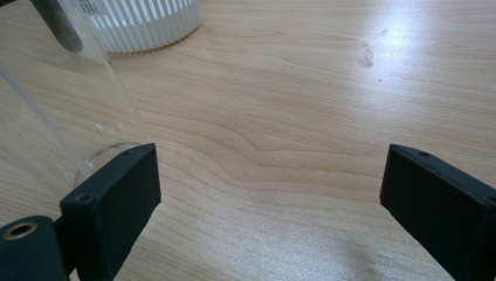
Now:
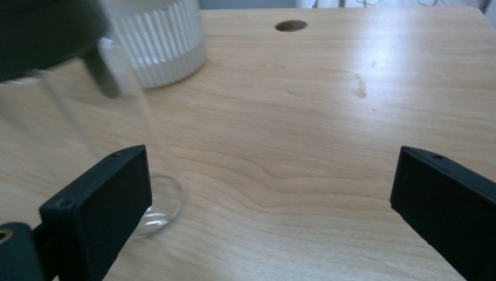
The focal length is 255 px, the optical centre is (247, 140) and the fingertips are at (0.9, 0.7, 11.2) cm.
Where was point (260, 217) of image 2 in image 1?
[236, 192]
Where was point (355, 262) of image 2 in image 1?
[341, 249]
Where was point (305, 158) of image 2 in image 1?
[296, 130]
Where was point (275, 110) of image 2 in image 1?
[268, 78]
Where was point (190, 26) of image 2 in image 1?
out of view
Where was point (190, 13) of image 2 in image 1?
out of view
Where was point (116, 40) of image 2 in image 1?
out of view
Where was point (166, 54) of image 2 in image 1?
[153, 16]
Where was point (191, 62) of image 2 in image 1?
[180, 26]
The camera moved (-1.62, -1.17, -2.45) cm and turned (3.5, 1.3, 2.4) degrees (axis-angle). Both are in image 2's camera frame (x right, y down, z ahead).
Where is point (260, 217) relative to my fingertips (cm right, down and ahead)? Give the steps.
Same point in image 1: (236, 192)
Lens distortion: small
Corrected for the turn = (236, 192) rotated by (-3.5, -1.3, -2.4) degrees = (233, 209)
Shift in x = 233 - 260 = -27 px
Pixels from centre = 233 - 247 = -14 px
Depth = (focal length * move right - pixels from centre * move ahead) / shift = (255 * (-1.62) - (-14) * (-2.45)) / (-27) = (-413.1 - 34.3) / (-27) = -447.4 / (-27) = 16.6 cm
Right of the camera = (x - centre x) * depth / focal length = (260 - 247) * 16.6 / 255 = 0.8 cm
Down from the camera = (y - centre y) * depth / focal length = (217 - 140) * 16.6 / 255 = 5.0 cm
Offset = (right, down, depth) - fingertips = (0.8, 5.0, 16.6) - (0.9, 0.7, 11.2) = (-0.1, 4.3, 5.4) cm
Is that point where the fingertips would close? no
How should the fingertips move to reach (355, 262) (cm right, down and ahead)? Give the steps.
Same point in image 1: (341, 249)
Lens distortion: small
Corrected for the turn = (341, 249) rotated by (-3.5, -1.3, -2.4) degrees = (342, 263)
Shift in x = 342 - 355 = -13 px
Pixels from centre = 342 - 247 = 95 px
Depth = (focal length * move right - pixels from centre * move ahead) / shift = (255 * (-1.62) - 95 * (-2.45)) / (-13) = (-413.1 - (-232.75)) / (-13) = -180.35 / (-13) = 13.9 cm
Right of the camera = (x - centre x) * depth / focal length = (355 - 247) * 13.9 / 255 = 5.9 cm
Down from the camera = (y - centre y) * depth / focal length = (262 - 140) * 13.9 / 255 = 6.7 cm
Offset = (right, down, depth) - fingertips = (5.9, 6.7, 13.9) - (0.9, 0.7, 11.2) = (5.0, 6.0, 2.7) cm
Is that point where the fingertips would close? no
